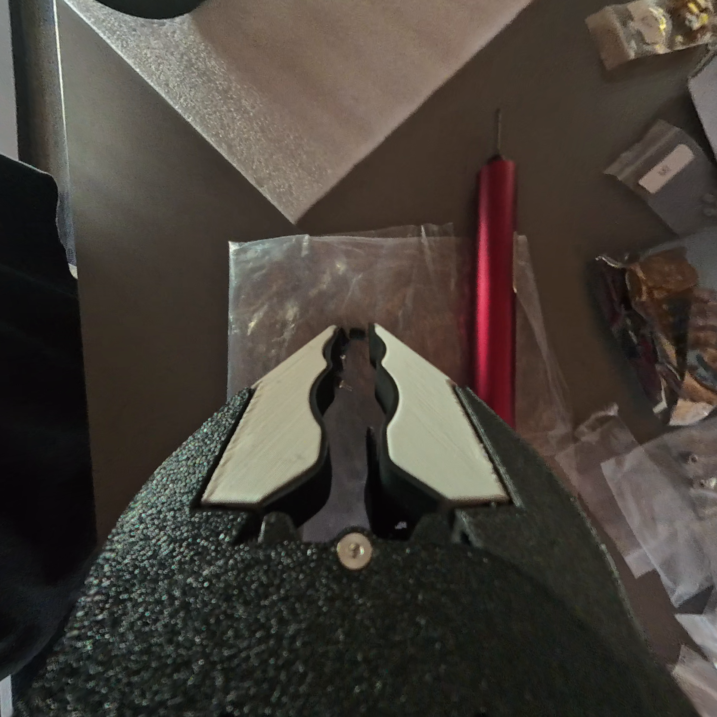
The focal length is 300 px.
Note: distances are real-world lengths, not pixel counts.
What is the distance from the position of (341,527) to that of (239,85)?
267 mm

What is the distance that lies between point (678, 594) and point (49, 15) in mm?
3009

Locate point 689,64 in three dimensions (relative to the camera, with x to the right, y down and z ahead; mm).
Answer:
(186, -165, 169)

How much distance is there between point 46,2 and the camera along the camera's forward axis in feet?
5.294

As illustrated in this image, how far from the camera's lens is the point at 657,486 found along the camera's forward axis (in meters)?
0.139

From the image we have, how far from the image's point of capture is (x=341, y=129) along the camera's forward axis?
179 mm

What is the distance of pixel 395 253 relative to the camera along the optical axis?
16.8 centimetres

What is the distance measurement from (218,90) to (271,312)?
14.9cm

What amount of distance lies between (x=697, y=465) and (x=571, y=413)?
0.180ft

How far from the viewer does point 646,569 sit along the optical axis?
5.38 inches

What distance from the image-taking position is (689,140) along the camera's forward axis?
0.160 m

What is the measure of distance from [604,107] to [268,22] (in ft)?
0.689

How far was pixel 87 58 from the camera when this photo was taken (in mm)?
201

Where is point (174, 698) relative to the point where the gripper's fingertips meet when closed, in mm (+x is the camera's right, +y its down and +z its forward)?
(-22, 57, -115)

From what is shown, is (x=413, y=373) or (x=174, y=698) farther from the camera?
(x=413, y=373)

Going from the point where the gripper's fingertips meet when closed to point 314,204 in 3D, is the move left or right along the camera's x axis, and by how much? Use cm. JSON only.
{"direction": "left", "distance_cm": 2.5}

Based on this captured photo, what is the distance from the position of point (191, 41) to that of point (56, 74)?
235.3 centimetres

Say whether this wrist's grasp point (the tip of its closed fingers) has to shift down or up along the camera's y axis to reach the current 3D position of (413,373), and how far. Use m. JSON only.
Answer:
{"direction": "down", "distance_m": 0.020}

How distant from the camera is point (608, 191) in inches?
6.47

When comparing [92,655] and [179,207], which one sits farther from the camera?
[179,207]

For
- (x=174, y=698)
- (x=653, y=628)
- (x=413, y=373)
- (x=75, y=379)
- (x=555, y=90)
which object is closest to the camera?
(x=174, y=698)

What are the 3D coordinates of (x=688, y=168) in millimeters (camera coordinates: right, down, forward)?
(176, -101, 160)

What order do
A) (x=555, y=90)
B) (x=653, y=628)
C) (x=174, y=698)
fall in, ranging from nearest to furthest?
(x=174, y=698), (x=653, y=628), (x=555, y=90)

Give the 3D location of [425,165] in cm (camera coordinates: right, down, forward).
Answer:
(3.9, -11.1, 17.4)

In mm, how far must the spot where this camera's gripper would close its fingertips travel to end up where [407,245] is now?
58

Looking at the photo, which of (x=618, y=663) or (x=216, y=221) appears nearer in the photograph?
(x=618, y=663)

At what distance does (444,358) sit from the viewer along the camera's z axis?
0.160 m
